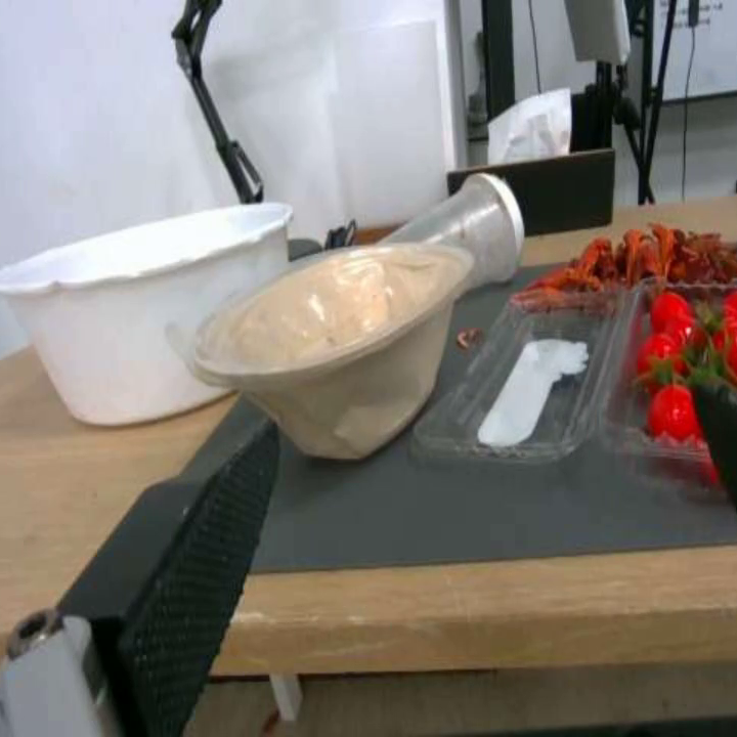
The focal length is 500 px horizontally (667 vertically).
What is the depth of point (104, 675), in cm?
6.7
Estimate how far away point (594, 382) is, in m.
0.310
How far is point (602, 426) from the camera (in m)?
0.234
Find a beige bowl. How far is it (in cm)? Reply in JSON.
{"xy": [306, 370], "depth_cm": 22.7}
